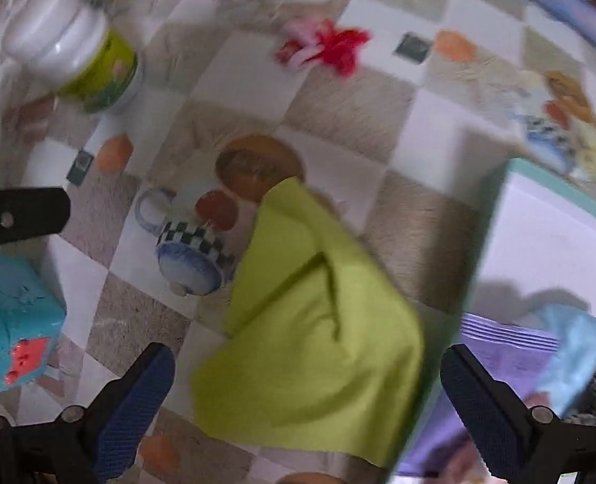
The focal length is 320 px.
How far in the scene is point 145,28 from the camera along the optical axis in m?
0.201

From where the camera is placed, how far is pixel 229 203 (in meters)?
0.179

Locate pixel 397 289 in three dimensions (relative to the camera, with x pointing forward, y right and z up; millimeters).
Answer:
(166, 53, -25)

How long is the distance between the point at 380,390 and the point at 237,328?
84mm

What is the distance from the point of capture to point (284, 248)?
0.558 ft

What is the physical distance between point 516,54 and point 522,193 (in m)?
0.118

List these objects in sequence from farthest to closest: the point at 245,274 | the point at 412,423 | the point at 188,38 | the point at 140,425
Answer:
the point at 188,38 → the point at 245,274 → the point at 412,423 → the point at 140,425

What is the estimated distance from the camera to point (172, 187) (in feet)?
0.599

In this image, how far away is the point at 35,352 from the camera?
15.4cm

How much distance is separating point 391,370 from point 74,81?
241mm

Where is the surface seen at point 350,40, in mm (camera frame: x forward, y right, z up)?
(164, 31, 121)

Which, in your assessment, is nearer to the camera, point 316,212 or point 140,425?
point 140,425

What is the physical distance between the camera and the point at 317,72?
0.598 ft

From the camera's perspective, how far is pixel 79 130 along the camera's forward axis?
0.640ft

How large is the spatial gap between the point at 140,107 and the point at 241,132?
8.1 cm

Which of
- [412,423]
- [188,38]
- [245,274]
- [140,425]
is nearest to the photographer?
[140,425]

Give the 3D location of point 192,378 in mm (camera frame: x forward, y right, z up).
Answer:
(166, -61, -77)

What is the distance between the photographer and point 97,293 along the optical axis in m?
0.181

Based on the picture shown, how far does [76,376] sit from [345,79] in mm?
271

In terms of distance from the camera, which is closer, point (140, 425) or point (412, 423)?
point (140, 425)

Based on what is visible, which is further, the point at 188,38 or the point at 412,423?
the point at 188,38

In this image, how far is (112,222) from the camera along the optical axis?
0.605 ft

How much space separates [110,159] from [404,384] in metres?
0.225
